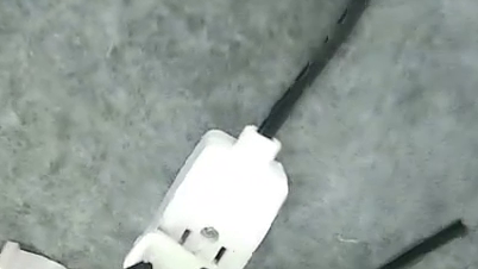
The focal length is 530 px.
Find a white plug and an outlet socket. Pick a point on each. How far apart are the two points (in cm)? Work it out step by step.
White plug: at (169, 267), depth ≈ 13.9 cm
Outlet socket: at (218, 201), depth ≈ 14.2 cm
Gap in the image plane ≈ 2.1 cm
Depth gap = 14.2 − 13.9 = 0.3 cm
Distance = √(gap in the image plane² + depth gap²) = √(2.1² + 0.3²) = 2.1 cm
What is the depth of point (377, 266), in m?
0.181
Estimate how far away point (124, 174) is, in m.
0.169
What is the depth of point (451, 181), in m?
0.167
